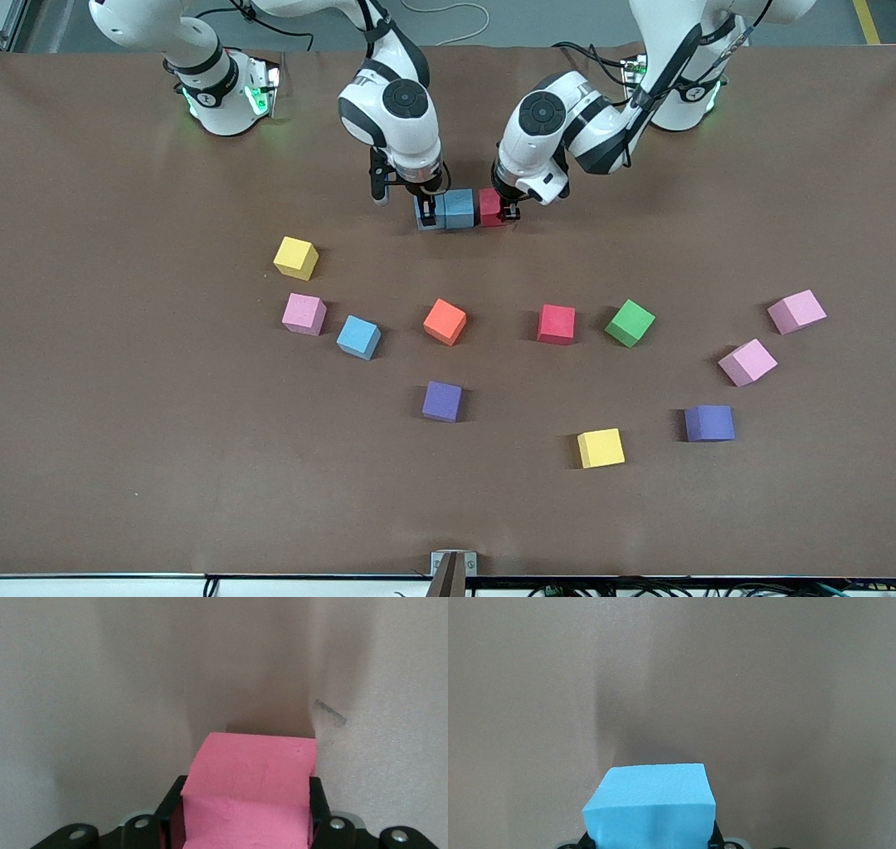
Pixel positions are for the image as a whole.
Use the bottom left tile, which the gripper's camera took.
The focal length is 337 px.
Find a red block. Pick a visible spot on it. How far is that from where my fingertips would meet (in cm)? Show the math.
Where the fingertips would meet: pixel (248, 806), depth ≈ 16.4 cm
Red block: pixel (250, 807), depth ≈ 12.8 cm
Forward = object depth − fingertip depth = 12.8 − 16.4 = -3.6 cm
Right of the fingertips ≈ 0.3 cm
Down from the fingertips ≈ -1.4 cm
Straight-line distance = √(forward² + right² + down²) = √((-3.6)² + 0.3² + (-1.4)²) = 3.9 cm
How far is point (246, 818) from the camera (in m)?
0.129
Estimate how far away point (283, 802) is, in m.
0.128
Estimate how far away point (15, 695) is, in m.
0.210
